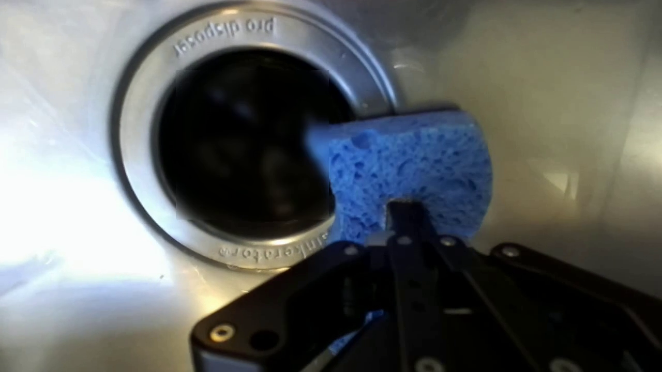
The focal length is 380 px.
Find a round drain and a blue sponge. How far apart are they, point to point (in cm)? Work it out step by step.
Round drain: at (138, 150), depth ≈ 15.7 cm
Blue sponge: at (414, 166), depth ≈ 15.3 cm
Difference in the image plane ≈ 11.3 cm
Depth difference = 15.7 − 15.3 = 0.4 cm
Distance = √(difference in the image plane² + depth difference²) = √(11.3² + 0.4²) = 11.3 cm
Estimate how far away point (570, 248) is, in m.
0.19
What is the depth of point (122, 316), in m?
0.18
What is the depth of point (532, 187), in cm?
17.9
